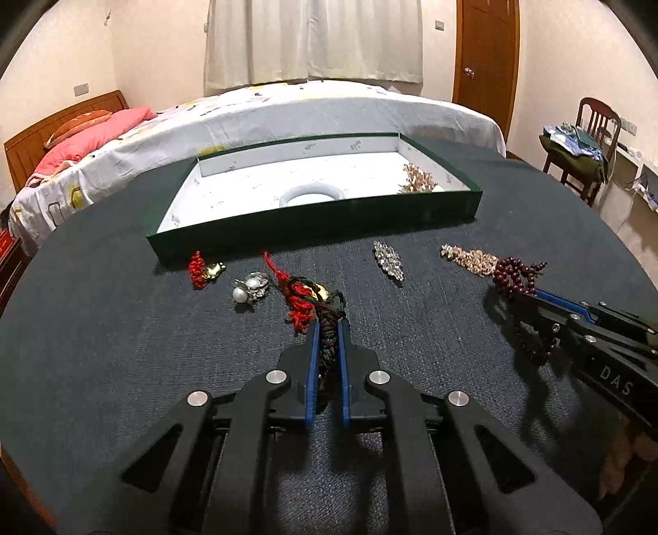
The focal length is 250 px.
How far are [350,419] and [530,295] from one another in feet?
0.444

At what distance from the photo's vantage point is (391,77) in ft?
5.005

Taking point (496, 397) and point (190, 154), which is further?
point (190, 154)

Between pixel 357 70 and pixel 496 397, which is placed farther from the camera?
pixel 357 70

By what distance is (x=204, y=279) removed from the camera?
18.3 centimetres

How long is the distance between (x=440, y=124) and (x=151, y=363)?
0.750m

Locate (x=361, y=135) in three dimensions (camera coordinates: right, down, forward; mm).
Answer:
(51, -206, 362)

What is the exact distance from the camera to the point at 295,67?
140.8 cm

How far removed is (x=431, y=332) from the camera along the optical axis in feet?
0.494

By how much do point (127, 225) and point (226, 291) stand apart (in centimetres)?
22.7

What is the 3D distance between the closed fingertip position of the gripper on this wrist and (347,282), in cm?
6.0

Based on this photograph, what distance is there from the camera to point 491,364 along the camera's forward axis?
0.129m

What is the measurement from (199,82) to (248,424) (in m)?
2.234

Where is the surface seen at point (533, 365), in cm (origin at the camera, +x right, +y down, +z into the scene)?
(14.0, 6.8, 12.1)

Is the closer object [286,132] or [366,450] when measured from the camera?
[366,450]

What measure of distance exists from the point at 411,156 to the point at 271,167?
21.3cm

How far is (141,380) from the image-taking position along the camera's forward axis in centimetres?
12.2

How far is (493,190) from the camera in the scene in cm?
30.2

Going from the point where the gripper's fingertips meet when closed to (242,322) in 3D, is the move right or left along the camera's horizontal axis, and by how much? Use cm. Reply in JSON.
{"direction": "left", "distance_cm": 5.8}

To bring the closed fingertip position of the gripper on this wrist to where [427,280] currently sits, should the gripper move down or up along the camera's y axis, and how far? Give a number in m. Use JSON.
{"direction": "up", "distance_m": 0.024}

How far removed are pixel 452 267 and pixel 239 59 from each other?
2036 mm

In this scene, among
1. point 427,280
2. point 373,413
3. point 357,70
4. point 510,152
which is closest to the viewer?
point 373,413

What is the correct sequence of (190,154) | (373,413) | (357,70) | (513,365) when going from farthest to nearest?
(357,70) > (190,154) > (513,365) > (373,413)

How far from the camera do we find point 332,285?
0.183 metres

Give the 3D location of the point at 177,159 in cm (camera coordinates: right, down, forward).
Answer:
(-39.1, -27.6, 53.0)

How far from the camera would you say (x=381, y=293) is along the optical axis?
17.6 cm

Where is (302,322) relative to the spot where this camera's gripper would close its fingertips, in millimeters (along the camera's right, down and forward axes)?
(-16, 0, 24)
